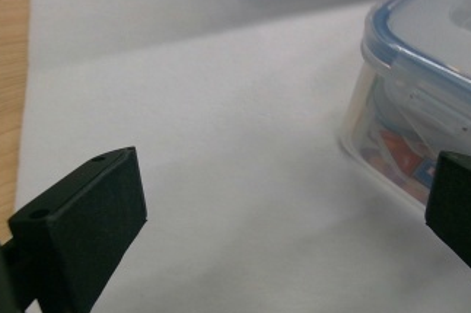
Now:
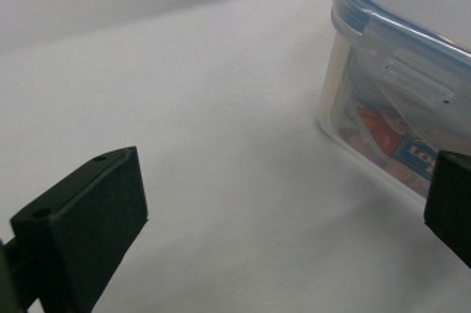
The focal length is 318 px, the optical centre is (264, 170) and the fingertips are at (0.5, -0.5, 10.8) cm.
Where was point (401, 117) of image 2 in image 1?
[422, 140]
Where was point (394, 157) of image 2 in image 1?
[412, 177]
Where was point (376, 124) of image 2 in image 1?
[397, 146]
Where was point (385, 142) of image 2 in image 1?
[404, 162]
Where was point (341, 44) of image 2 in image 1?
[367, 72]
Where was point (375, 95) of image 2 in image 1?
[398, 120]
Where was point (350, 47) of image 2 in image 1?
[375, 75]
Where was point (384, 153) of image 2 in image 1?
[403, 173]
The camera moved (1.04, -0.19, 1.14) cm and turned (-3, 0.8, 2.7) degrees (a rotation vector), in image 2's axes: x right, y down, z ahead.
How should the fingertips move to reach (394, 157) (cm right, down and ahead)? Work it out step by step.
Same point in image 1: (412, 177)
Lens distortion: small
With the camera's turn undone = (412, 177) rotated by (3, -0.8, -2.7) degrees = (407, 154)
Disparity in x = 407 - 394 = 13 px
Pixels from centre = 407 - 264 = 143 px
Depth = (focal length * move right - pixels from centre * move ahead) / disparity = (318 * 1.04 - 143 * 1.14) / 13 = (330.72 - 163.02) / 13 = 167.7 / 13 = 12.9 cm
Right of the camera = (x - centre x) * depth / focal length = (394 - 264) * 12.9 / 318 = 5.3 cm
Down from the camera = (y - centre y) * depth / focal length = (157 - 170) * 12.9 / 318 = -0.5 cm
Offset = (right, down, depth) - fingertips = (5.3, -0.5, 12.9) - (0.5, -0.5, 10.8) = (4.8, 0.0, 2.1) cm
Between the fingers? no
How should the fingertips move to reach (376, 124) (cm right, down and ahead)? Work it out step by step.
Same point in image 1: (397, 146)
Lens distortion: small
With the camera's turn undone = (397, 146) rotated by (3, -0.8, -2.7) degrees = (391, 123)
Disparity in x = 391 - 376 = 15 px
Pixels from centre = 391 - 264 = 127 px
Depth = (focal length * move right - pixels from centre * move ahead) / disparity = (318 * 1.04 - 127 * 1.14) / 15 = (330.72 - 144.78) / 15 = 185.94 / 15 = 12.4 cm
Right of the camera = (x - centre x) * depth / focal length = (376 - 264) * 12.4 / 318 = 4.4 cm
Down from the camera = (y - centre y) * depth / focal length = (124 - 170) * 12.4 / 318 = -1.8 cm
Offset = (right, down, depth) - fingertips = (4.4, -1.8, 12.4) - (0.5, -0.5, 10.8) = (3.9, -1.3, 1.6) cm
Between the fingers? no
